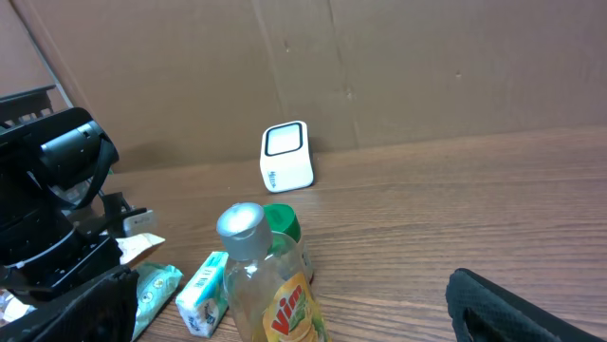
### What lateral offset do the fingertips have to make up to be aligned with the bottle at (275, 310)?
left 0.7 in

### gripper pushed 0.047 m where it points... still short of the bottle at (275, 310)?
yep

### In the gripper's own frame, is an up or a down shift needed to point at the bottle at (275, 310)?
down

